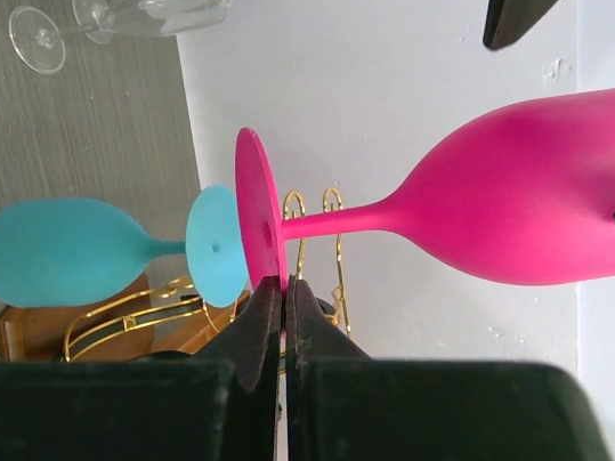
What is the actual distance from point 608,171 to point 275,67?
2.082ft

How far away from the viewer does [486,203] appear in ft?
0.529

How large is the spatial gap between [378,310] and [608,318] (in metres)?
0.339

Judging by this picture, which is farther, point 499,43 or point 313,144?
point 313,144

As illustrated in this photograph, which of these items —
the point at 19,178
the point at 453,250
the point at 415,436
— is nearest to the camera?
the point at 415,436

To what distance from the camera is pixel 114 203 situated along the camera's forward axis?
55.8 cm

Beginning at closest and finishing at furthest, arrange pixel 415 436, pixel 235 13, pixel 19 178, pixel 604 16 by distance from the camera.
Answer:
pixel 415 436
pixel 19 178
pixel 604 16
pixel 235 13

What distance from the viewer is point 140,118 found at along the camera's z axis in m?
0.620

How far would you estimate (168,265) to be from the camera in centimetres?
66.1

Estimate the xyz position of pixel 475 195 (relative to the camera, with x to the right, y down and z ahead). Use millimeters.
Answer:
(60, -12, 162)

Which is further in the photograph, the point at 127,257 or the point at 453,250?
the point at 127,257

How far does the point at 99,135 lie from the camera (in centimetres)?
53.9

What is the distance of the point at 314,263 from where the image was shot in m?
0.777

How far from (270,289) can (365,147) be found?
617 millimetres

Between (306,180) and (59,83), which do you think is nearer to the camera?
(59,83)

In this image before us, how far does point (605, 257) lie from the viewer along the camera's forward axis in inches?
6.59

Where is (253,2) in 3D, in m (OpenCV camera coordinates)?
(-0.086, -0.364, 0.710)

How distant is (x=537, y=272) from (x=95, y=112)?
52.8cm

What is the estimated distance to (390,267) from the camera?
29.34 inches

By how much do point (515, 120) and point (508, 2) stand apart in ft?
0.159

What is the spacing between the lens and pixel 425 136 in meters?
0.688

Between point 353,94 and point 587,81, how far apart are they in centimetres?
32.1

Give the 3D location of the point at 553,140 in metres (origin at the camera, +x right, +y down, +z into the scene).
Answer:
(0.087, -0.032, 0.161)
